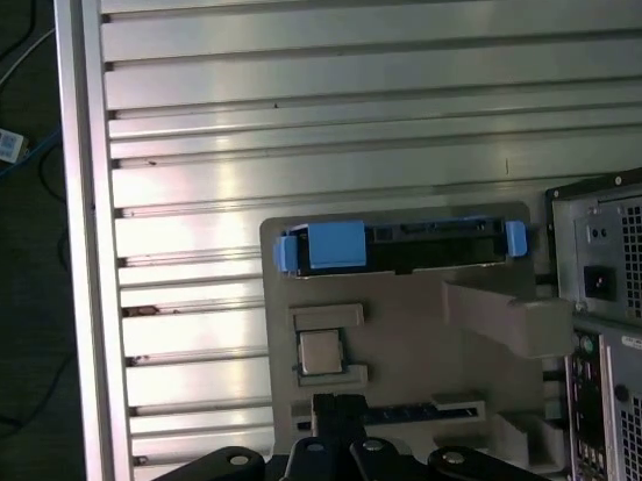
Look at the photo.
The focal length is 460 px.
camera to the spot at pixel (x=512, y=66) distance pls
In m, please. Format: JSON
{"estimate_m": 0.384}

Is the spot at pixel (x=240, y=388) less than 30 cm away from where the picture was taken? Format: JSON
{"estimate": false}

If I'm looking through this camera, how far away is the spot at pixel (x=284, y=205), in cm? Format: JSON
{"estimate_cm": 37.3}

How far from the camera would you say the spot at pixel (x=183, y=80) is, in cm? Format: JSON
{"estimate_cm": 37.1}

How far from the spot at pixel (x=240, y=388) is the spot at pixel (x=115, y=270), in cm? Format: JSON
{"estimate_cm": 13.8}

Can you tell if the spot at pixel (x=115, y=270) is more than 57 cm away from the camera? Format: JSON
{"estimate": false}

